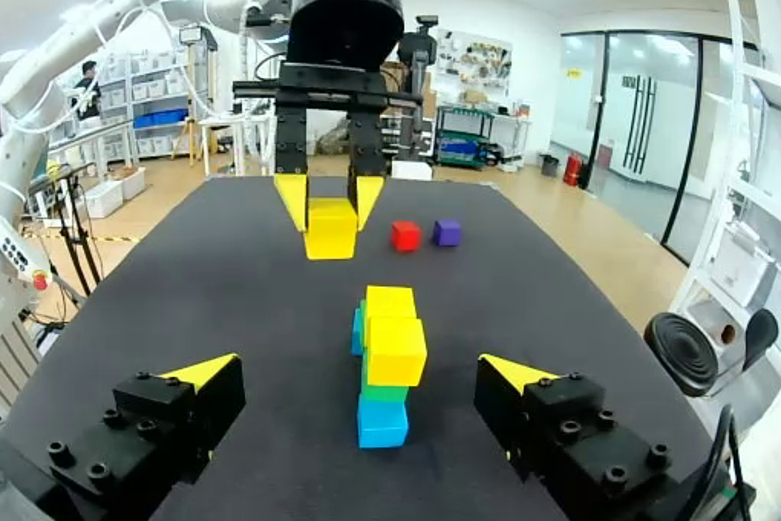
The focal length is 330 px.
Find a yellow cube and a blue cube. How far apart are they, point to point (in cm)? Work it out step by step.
Yellow cube: pixel (397, 350), depth ≈ 16.6 cm
Blue cube: pixel (383, 422), depth ≈ 18.4 cm
Offset across the image ≈ 5.6 cm
Depth offset = 18.4 - 16.6 = 1.8 cm
Distance = √(offset across the image² + depth offset²) = √(5.6² + 1.8²) = 5.9 cm
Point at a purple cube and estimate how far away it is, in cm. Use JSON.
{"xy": [447, 227], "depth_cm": 45.1}
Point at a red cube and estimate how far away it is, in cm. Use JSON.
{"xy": [408, 235], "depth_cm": 43.5}
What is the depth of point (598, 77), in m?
3.171
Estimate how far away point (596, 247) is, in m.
2.235
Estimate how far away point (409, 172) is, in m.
2.630
